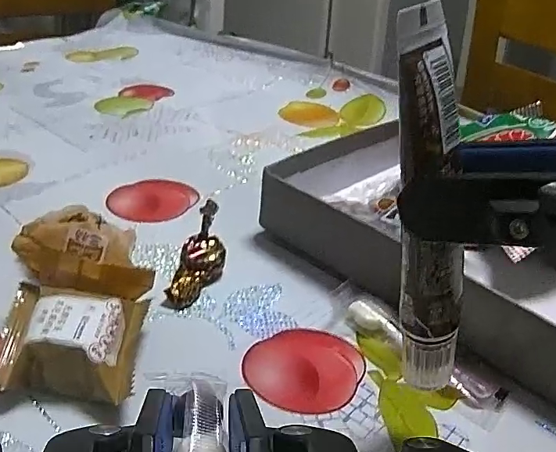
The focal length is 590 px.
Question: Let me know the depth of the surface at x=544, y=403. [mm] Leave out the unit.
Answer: 246

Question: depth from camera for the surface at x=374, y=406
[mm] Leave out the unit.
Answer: 240

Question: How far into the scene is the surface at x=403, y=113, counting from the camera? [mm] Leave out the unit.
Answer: 162

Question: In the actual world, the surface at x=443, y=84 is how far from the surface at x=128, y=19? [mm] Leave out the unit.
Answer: 710

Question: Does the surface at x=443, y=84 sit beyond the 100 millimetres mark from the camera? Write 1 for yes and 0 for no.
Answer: 1

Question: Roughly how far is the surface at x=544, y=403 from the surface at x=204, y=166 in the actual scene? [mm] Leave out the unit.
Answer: 281

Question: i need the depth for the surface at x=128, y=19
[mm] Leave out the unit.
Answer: 773

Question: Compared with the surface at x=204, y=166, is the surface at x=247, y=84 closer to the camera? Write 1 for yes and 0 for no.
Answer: 0

